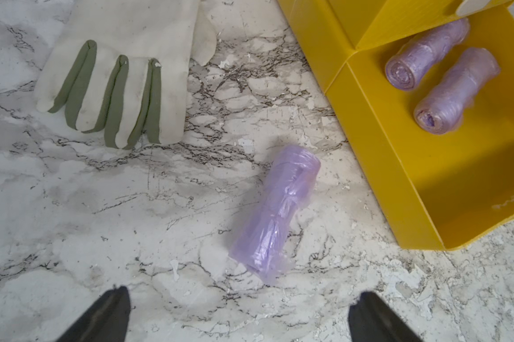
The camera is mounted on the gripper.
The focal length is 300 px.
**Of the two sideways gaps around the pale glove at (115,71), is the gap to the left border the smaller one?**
yes

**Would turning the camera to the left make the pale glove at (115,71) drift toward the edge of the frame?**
no

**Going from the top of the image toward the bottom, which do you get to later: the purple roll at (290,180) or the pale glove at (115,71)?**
the purple roll

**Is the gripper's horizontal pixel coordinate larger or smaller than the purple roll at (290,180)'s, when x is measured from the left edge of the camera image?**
smaller

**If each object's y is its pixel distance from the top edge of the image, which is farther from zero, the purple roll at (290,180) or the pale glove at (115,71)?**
the purple roll

